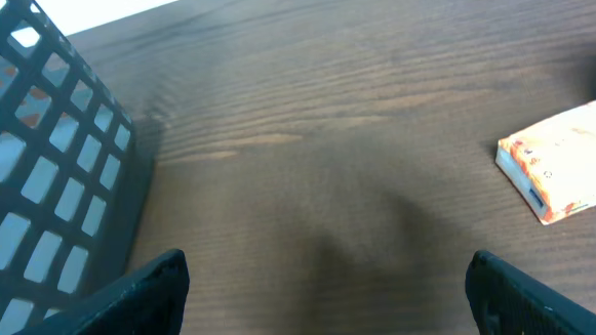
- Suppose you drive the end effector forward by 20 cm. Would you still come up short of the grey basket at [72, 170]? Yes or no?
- No.
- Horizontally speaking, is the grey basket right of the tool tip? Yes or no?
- No.
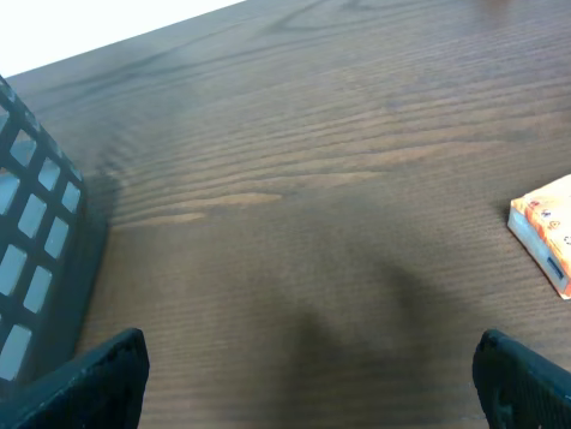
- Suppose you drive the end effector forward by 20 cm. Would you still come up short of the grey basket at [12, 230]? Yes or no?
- No.
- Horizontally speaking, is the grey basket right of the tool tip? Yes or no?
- No.
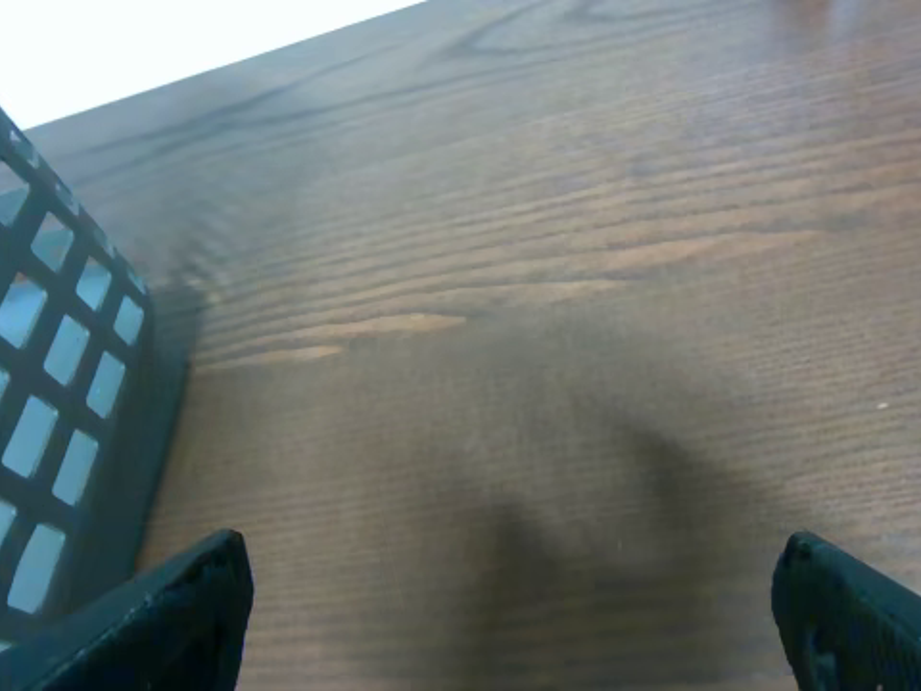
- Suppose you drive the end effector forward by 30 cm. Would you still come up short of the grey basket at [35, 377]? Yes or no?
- No.
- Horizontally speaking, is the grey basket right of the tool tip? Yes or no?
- No.
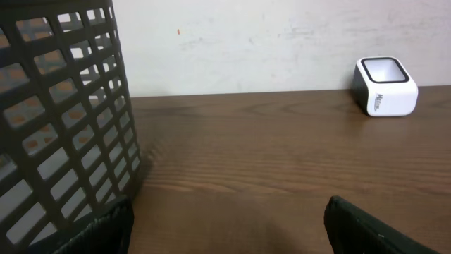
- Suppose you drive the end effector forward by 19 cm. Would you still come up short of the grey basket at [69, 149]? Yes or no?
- No.
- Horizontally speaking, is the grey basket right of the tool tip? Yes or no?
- No.
